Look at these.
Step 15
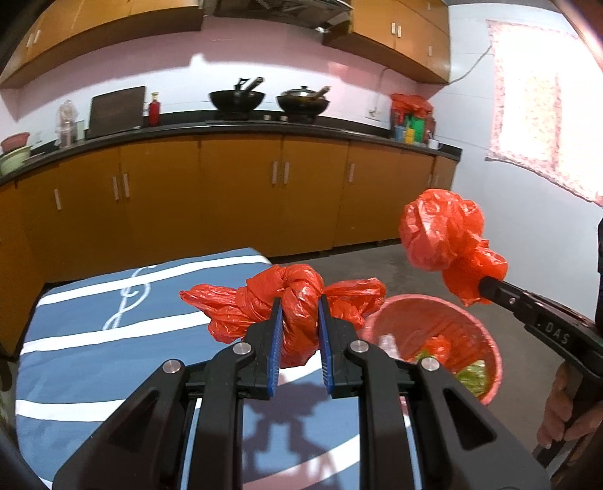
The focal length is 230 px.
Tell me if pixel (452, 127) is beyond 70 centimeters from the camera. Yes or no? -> Yes.
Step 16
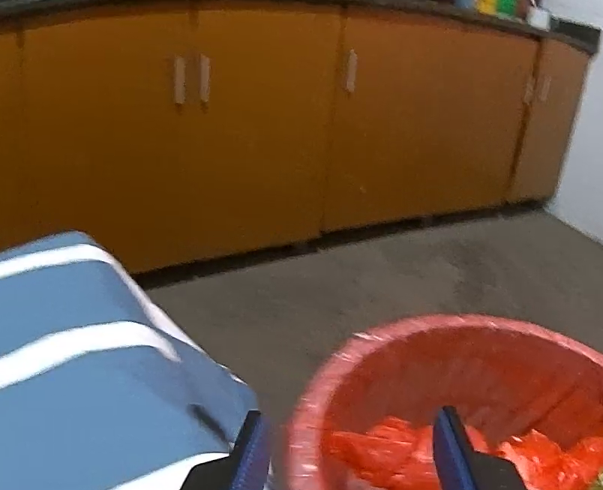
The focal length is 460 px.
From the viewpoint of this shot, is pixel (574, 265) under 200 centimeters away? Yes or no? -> Yes.
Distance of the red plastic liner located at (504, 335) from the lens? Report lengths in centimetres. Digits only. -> 33.2
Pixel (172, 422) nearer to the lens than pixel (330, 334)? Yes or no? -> Yes.
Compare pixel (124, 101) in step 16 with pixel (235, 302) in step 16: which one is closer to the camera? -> pixel (124, 101) in step 16
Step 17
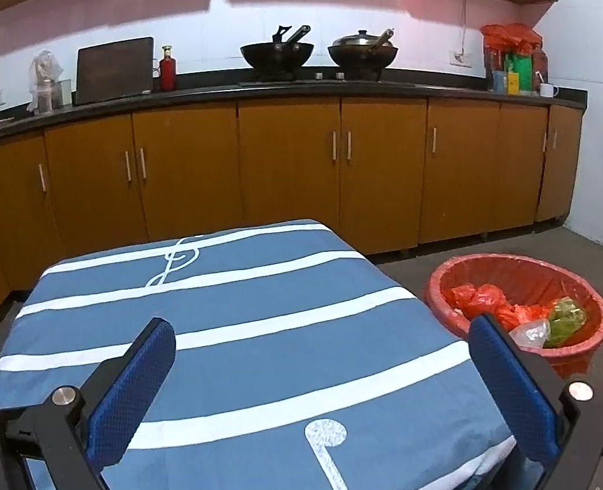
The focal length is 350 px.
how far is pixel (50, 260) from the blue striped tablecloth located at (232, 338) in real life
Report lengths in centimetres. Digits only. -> 125.5
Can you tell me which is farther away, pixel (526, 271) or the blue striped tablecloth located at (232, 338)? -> pixel (526, 271)
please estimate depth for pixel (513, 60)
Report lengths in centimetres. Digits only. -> 164.1
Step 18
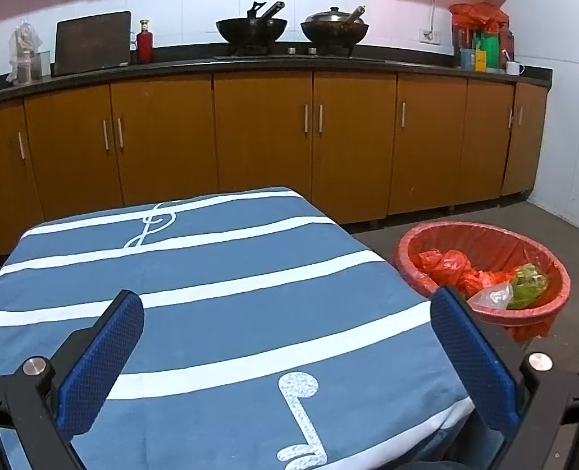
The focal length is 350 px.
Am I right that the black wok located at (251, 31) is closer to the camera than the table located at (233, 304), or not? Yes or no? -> No.
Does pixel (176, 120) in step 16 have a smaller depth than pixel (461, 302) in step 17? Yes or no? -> No.
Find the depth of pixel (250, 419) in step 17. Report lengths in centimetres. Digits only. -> 28.2
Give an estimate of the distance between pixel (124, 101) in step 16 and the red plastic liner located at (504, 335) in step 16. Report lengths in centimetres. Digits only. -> 89.5
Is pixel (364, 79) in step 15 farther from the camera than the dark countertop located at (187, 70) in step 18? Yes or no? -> Yes.
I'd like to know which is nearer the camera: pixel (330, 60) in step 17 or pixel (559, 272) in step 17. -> pixel (559, 272) in step 17
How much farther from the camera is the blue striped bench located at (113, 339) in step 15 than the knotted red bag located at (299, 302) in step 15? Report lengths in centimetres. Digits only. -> 13.1
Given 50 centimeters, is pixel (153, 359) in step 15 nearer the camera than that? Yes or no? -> Yes.
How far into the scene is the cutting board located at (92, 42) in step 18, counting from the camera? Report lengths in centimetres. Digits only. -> 130.0
